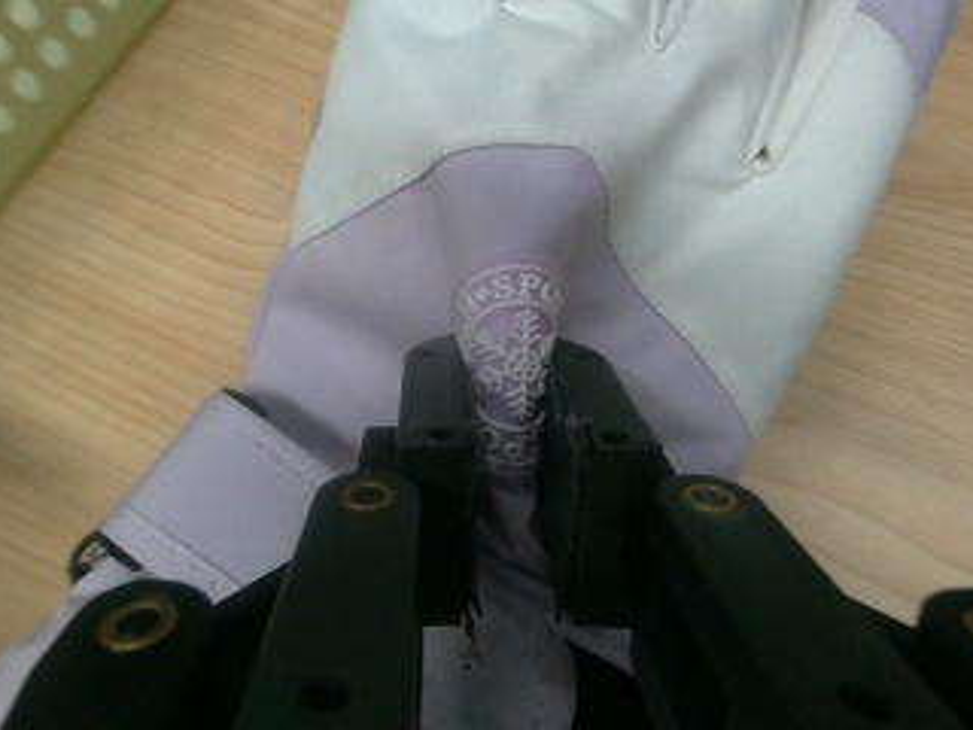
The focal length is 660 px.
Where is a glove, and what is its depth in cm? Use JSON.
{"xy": [597, 165], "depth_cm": 9.1}
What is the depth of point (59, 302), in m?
0.207
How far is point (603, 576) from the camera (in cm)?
7.7
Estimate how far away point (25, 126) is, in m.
0.221
